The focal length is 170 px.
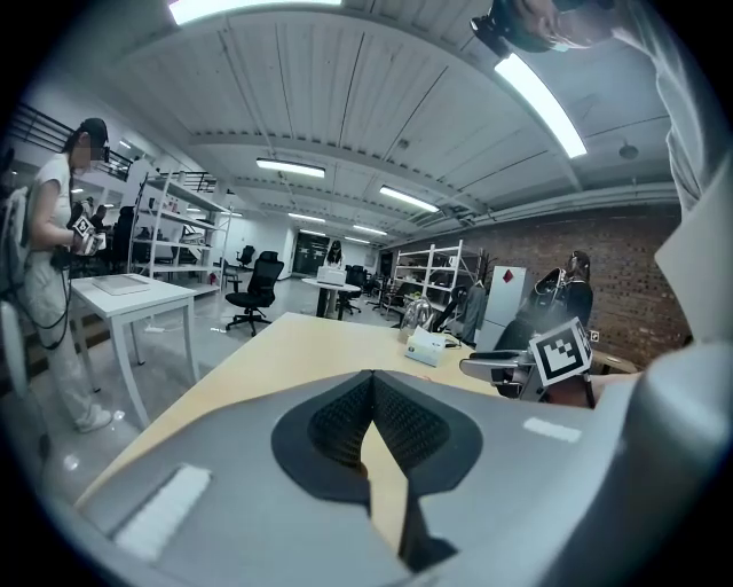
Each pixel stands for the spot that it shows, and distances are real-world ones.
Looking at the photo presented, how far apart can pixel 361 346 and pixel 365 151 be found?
2.81m

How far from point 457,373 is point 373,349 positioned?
0.33 m

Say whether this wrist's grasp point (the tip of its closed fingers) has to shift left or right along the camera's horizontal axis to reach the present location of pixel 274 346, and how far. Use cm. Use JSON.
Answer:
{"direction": "left", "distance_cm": 32.0}

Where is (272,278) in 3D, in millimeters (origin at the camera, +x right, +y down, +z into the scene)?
(-1373, -156, 2274)

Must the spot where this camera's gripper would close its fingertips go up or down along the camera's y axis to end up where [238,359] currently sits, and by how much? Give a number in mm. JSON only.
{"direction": "down", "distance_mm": 141}

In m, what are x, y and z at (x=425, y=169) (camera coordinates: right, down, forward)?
(0.923, -1.952, 2.419)

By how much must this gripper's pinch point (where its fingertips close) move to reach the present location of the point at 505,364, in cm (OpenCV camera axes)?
(19.5, 5.8, 9.6)

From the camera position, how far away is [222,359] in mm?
1322

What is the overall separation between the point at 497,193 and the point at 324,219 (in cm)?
452.9

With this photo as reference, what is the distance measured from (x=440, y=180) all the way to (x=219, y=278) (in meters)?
5.02

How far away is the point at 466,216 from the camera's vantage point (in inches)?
129.16

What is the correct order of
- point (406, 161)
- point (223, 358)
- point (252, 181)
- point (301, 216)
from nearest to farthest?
1. point (223, 358)
2. point (406, 161)
3. point (252, 181)
4. point (301, 216)

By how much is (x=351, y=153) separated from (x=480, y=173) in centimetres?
202.7

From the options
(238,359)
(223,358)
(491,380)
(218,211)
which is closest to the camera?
(491,380)

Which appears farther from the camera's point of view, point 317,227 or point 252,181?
point 317,227

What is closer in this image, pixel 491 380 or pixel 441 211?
pixel 491 380

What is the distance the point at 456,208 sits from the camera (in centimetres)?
342.1

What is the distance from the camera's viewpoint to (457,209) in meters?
3.42

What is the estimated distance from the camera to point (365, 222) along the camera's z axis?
527.6 cm

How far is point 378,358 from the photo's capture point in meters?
0.59

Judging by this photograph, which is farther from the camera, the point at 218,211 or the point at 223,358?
the point at 218,211

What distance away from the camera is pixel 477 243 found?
134.14 inches

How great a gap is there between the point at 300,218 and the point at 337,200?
1.62 m

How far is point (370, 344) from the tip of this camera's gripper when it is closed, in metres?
0.62

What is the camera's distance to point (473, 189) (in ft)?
8.54

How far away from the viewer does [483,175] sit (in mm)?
2139

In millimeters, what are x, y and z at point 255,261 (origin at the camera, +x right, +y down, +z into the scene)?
(-1649, -395, 2263)
